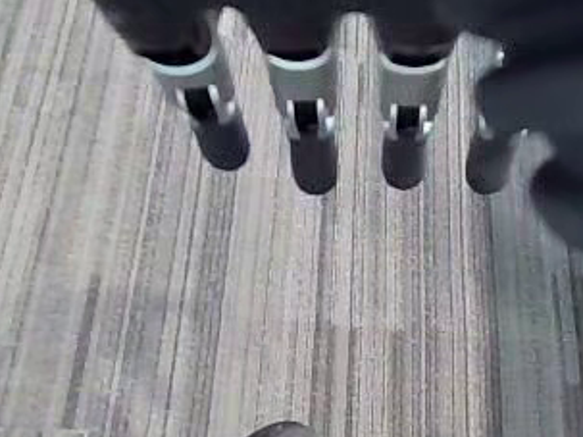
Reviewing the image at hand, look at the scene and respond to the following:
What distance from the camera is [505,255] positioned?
0.59 m

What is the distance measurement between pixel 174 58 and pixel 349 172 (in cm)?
49.0

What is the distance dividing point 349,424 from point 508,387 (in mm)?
161

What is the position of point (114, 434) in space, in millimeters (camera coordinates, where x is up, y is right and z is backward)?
(-185, -148, -517)

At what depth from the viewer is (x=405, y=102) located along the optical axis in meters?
0.15

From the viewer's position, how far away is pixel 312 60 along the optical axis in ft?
0.46

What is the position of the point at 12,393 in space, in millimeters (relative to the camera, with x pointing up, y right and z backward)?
(-150, -232, -529)

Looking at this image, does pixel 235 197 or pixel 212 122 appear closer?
pixel 212 122

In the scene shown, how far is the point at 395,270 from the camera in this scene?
1.905 feet

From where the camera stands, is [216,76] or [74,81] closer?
[216,76]

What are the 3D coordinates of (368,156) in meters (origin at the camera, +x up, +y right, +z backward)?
(0.065, 0.084, -0.629)

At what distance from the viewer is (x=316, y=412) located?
1.729 ft

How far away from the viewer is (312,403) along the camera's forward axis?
53.0 centimetres

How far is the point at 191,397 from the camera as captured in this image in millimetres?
531

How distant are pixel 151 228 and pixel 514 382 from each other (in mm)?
384

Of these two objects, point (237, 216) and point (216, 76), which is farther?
point (237, 216)

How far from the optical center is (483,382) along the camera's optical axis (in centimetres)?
54.0

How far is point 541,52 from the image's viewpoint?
0.05 meters

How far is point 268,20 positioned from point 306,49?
42mm

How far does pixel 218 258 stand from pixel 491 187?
436 mm

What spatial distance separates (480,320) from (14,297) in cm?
43.2
